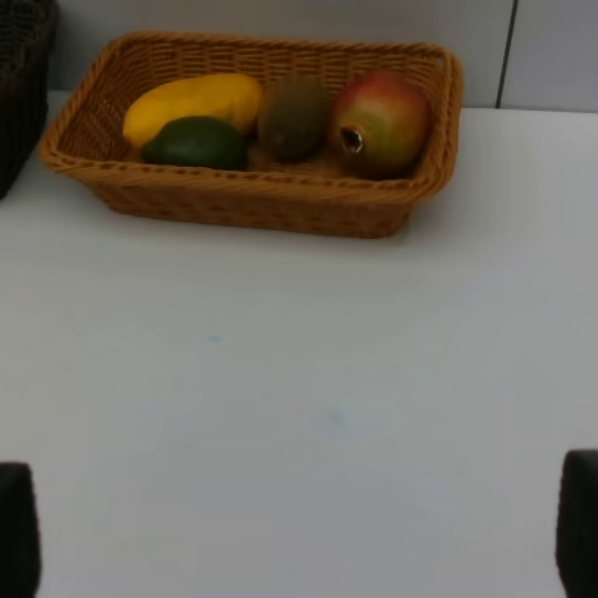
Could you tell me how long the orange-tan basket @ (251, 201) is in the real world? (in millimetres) 297
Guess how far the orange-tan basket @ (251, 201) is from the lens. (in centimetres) 53.9
